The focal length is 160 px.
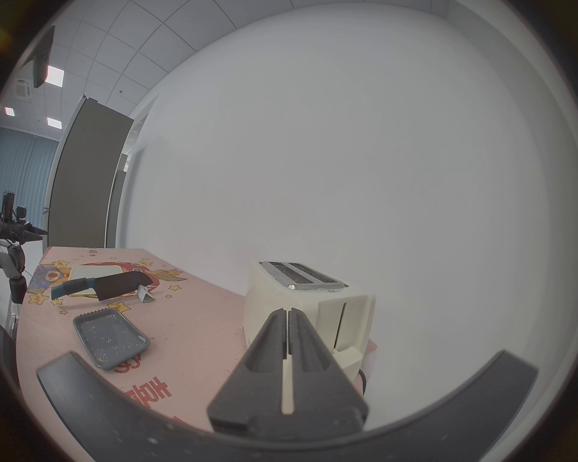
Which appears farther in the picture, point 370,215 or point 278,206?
point 278,206

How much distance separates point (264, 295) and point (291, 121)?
1.747ft

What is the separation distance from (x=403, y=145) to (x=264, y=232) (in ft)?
1.582

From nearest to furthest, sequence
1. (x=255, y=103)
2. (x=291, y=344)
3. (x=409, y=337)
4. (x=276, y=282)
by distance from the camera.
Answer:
(x=291, y=344), (x=276, y=282), (x=409, y=337), (x=255, y=103)

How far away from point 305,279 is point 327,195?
0.274 m

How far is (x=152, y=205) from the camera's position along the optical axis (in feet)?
2.446

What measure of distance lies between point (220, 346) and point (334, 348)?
210 mm

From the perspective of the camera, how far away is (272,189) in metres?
0.471

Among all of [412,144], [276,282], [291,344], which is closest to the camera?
[291,344]

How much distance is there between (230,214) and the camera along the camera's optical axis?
517 mm

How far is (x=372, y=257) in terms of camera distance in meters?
0.352

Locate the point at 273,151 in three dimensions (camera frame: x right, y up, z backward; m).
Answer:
(-0.052, 0.259, -0.485)

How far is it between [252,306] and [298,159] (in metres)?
0.414

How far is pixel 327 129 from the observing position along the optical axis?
16.78 inches

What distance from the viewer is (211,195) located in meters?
0.561

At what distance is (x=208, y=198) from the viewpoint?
565 mm

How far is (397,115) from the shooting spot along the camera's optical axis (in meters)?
0.353

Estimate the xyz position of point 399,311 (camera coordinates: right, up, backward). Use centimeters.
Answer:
(27.6, -20.6, -31.3)

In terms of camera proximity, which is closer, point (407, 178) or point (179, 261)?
point (407, 178)

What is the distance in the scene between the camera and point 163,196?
0.704 m

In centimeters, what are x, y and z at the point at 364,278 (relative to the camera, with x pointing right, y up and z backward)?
(18.6, -12.1, -35.3)

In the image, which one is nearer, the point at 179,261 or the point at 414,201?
the point at 414,201

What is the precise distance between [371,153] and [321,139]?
15.4 centimetres
